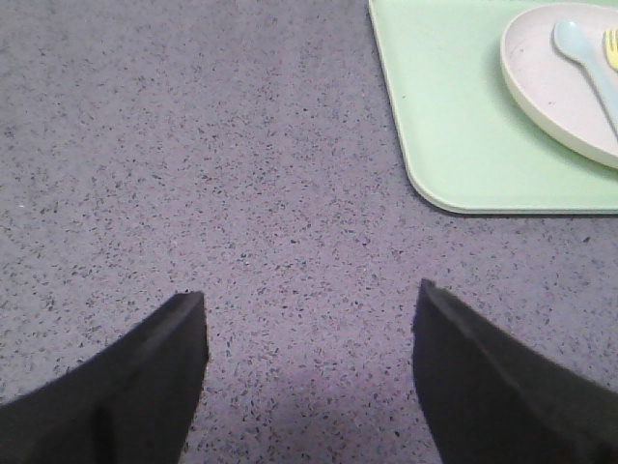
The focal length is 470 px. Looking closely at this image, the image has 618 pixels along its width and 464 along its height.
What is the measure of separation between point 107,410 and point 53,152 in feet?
0.939

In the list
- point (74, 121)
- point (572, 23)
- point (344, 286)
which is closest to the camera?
point (344, 286)

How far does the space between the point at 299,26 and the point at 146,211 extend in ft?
0.749

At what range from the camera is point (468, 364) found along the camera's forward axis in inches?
3.46

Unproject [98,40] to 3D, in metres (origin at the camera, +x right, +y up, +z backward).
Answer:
(-0.170, 0.136, -0.383)

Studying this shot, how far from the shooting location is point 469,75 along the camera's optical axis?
404mm

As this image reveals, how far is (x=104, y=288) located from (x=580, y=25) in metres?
0.457

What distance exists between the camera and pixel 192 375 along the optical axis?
0.338 feet

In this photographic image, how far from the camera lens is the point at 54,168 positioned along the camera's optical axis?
0.304 meters

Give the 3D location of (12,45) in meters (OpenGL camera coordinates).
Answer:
(-0.230, 0.127, -0.368)

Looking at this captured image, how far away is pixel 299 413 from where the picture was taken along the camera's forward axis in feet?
0.765

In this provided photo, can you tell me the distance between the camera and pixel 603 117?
1.268ft

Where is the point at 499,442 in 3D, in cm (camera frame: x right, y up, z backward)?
(3.1, -3.7, -7.7)

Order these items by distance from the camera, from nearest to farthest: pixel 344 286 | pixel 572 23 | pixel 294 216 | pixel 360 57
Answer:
pixel 344 286 → pixel 294 216 → pixel 360 57 → pixel 572 23

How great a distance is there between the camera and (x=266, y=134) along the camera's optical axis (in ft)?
1.120

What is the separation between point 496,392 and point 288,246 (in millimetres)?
214

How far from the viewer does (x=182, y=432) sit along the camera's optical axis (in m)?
0.098

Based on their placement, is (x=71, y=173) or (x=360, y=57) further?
(x=360, y=57)

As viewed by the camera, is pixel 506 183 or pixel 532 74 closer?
pixel 506 183

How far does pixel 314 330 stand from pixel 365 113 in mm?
181

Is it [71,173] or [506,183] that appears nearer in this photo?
[71,173]

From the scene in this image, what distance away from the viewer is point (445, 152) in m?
0.348

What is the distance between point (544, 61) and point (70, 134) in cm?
38.9
